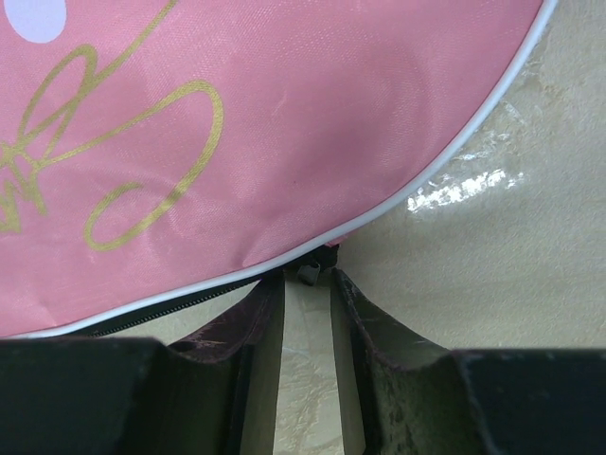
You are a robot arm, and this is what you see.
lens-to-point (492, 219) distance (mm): 135
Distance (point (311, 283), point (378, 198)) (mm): 52
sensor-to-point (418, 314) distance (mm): 152
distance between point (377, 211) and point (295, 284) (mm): 55
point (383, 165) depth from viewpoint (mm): 113
